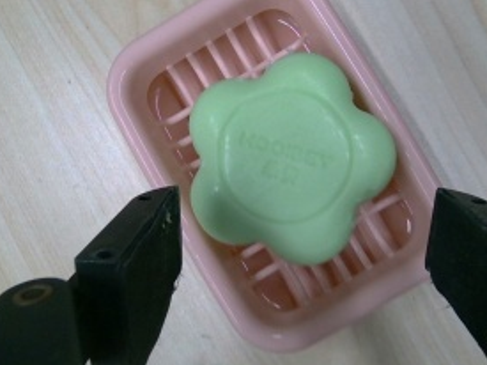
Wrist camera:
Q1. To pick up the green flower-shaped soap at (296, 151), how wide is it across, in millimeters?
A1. Around 57 mm.

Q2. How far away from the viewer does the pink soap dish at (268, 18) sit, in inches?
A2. Around 5.7 in.

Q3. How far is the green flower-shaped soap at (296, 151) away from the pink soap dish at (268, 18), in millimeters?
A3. Around 64 mm.

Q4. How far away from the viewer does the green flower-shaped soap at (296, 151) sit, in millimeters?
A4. Around 110 mm.

